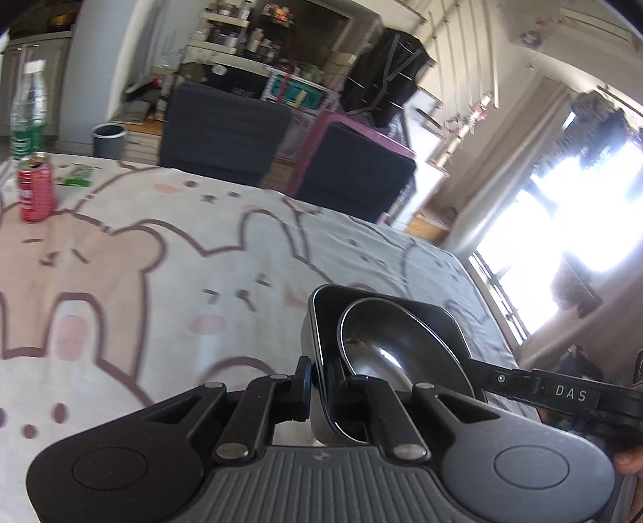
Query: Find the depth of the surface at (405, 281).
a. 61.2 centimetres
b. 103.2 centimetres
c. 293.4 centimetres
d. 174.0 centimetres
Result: a
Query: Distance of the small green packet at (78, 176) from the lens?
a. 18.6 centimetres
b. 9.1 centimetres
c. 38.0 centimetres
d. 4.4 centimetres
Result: c
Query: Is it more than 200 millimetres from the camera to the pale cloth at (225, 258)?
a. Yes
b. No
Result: a
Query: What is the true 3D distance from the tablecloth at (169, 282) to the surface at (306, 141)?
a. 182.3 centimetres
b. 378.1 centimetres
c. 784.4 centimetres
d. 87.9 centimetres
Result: a
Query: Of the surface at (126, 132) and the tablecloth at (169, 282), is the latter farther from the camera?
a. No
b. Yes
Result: a
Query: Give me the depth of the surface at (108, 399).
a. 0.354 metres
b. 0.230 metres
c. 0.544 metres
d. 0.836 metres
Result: b
